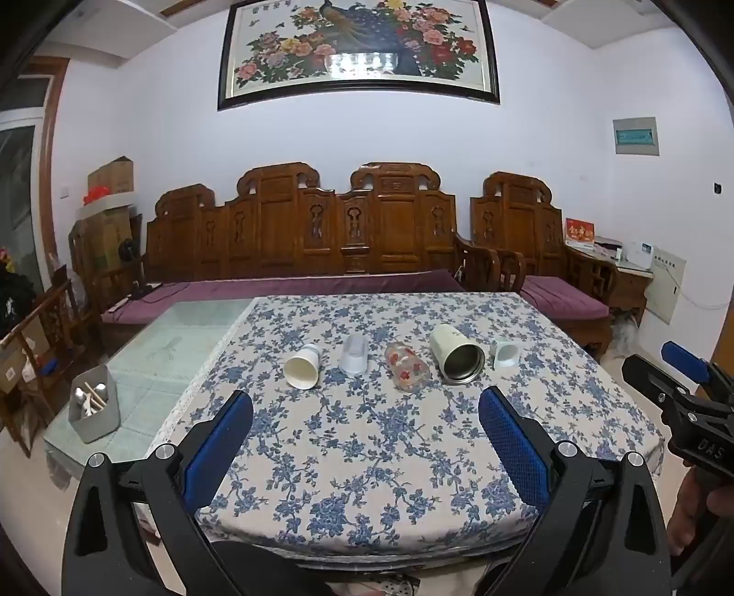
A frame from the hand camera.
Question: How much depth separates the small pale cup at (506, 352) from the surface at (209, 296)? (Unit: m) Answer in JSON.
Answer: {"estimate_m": 0.745}

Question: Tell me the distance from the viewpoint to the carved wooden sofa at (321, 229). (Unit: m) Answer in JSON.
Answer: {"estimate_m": 1.571}

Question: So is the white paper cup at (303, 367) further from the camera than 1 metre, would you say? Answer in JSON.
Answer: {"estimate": false}

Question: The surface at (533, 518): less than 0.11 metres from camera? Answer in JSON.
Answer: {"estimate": false}

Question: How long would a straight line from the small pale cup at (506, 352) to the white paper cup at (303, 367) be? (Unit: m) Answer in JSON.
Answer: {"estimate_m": 0.430}

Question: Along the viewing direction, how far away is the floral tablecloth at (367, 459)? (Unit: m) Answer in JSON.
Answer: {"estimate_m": 0.378}

